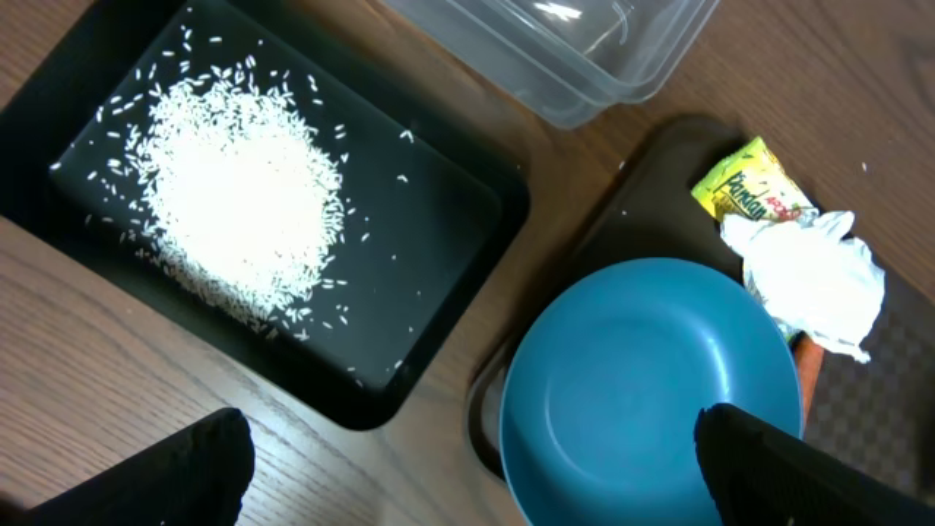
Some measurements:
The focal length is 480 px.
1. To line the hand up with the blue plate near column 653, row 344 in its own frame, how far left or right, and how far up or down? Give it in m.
Right by 0.132 metres, then down by 0.129 metres
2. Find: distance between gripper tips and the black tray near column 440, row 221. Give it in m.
About 0.239 metres
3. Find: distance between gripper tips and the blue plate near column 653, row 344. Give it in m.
About 0.280 metres
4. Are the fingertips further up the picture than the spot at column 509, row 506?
Yes
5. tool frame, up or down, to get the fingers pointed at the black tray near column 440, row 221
Down
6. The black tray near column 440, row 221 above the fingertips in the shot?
Yes
